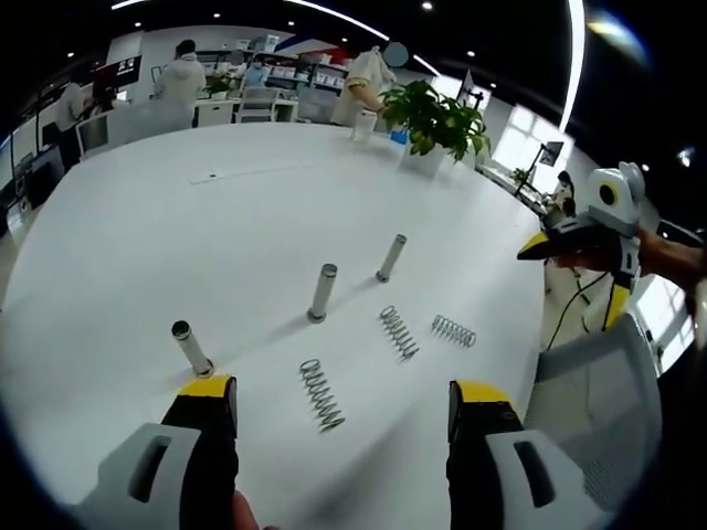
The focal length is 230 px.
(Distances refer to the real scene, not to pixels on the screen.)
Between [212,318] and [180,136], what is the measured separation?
79.5cm

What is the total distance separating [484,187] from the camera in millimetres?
1056

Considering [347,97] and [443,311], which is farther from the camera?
[347,97]

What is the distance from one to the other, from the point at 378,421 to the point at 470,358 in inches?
4.96

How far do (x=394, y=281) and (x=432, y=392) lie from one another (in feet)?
0.443

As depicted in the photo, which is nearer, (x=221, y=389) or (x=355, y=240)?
(x=221, y=389)

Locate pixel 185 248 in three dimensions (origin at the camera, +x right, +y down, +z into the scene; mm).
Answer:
(-184, -31, 217)

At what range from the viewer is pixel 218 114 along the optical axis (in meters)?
1.872

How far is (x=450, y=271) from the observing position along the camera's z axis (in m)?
0.321

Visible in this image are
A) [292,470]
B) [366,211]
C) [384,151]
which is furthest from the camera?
[384,151]

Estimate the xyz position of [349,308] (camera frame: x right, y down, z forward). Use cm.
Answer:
(0.2, 3.1, 22.3)

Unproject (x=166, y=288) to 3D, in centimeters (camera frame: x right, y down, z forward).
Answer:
(-17.4, 1.2, 17.5)

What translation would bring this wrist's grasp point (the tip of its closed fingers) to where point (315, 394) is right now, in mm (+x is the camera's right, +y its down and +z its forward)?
(-27, 28, 38)

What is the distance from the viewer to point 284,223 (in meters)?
0.297

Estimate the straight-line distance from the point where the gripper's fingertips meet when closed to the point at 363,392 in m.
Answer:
0.059

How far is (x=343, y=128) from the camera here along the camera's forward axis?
3.656ft

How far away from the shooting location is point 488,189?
1.067 metres

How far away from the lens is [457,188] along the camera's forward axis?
0.757 metres

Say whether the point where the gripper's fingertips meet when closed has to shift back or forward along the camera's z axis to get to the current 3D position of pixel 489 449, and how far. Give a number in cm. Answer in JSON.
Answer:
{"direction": "back", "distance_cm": 6.5}

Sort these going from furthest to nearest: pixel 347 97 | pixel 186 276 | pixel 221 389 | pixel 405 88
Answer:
pixel 347 97 → pixel 405 88 → pixel 186 276 → pixel 221 389

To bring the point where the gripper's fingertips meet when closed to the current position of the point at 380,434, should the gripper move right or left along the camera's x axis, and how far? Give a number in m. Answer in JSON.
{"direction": "right", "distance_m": 0.020}

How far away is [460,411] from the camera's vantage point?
7.8 cm

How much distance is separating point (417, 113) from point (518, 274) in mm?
550

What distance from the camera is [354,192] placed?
16.84 inches

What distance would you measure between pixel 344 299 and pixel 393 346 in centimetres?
6.6

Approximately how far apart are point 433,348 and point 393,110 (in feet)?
2.526

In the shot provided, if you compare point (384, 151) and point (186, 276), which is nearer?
point (186, 276)
